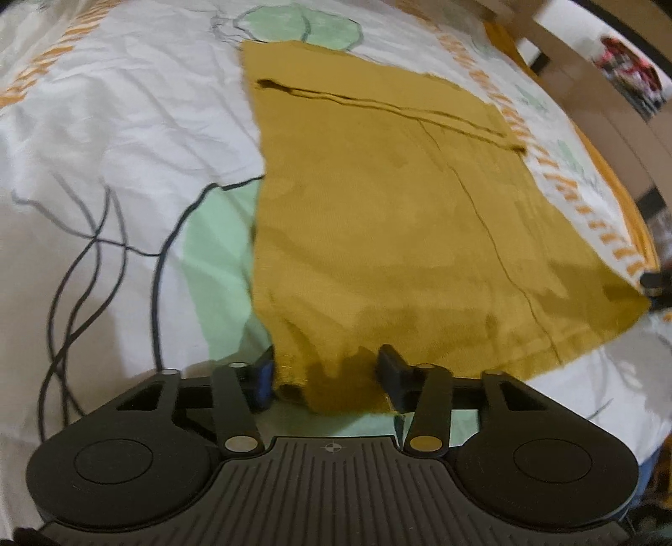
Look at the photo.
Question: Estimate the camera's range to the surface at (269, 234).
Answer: 0.181 metres.

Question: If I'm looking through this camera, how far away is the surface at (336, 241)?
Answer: 0.198 metres.

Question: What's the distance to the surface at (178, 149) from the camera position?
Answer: 0.193 metres.

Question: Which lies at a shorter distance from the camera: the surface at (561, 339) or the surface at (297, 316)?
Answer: The surface at (297, 316).

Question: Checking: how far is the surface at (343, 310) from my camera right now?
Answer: 0.171 metres.

